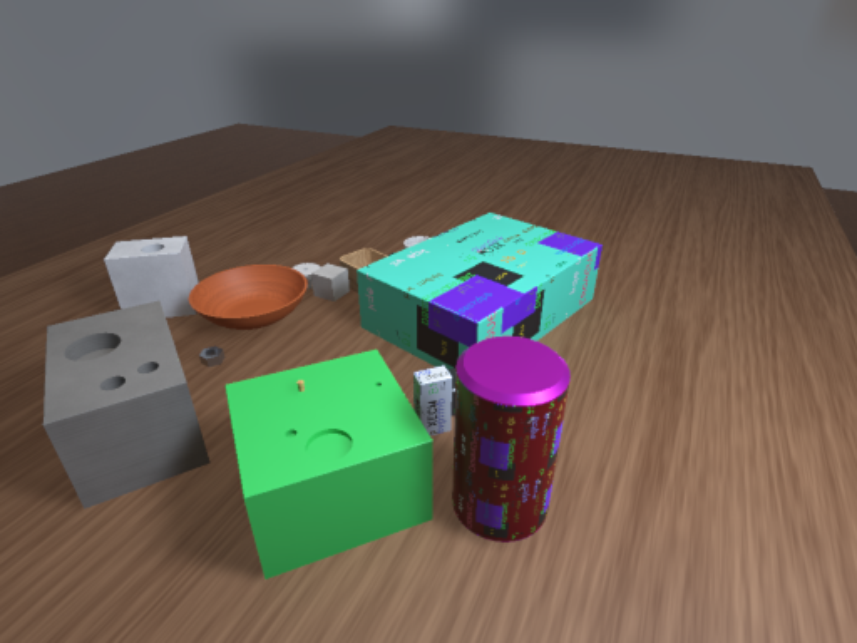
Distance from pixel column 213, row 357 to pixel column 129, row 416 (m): 0.155 m
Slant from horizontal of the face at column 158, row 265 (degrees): 90 deg
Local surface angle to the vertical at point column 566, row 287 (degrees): 0 deg
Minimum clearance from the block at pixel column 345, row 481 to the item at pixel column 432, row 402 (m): 0.022 m
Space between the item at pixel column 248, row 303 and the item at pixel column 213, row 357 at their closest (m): 0.025 m
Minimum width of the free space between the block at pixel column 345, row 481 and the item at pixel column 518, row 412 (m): 0.015 m
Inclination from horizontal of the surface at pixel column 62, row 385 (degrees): 0 deg
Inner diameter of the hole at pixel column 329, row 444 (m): 0.028 m
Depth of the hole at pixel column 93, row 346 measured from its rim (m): 0.015 m
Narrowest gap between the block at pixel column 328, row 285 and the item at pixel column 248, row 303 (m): 0.013 m
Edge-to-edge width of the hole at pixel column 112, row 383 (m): 0.016 m
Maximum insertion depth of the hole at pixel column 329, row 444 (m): 0.004 m
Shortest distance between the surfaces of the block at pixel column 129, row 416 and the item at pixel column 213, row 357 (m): 0.019 m
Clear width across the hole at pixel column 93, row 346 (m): 0.038 m
